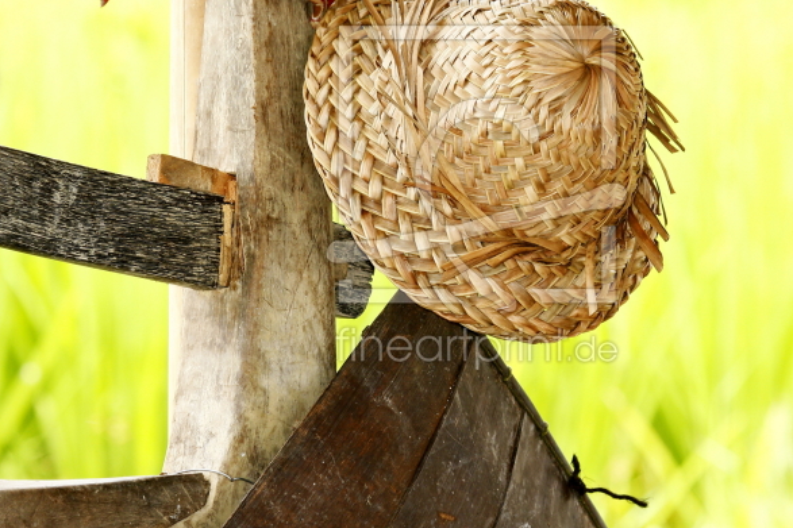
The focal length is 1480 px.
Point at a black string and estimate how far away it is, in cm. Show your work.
Pixel: (597, 489)
Edges: (572, 474), (645, 507)
Size in the image = sqrt((645 - 572)^2 + (507 - 474)^2) = 80 px
Real size: about 7.0 cm
Distance = focal length * real size / size in the image = 1480 * 7.0 / 80 = 129.5 cm
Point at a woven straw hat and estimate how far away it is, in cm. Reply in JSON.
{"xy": [488, 145], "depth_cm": 103.1}
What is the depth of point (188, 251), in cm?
109.5
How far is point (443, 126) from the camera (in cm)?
103.7
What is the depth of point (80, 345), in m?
1.694
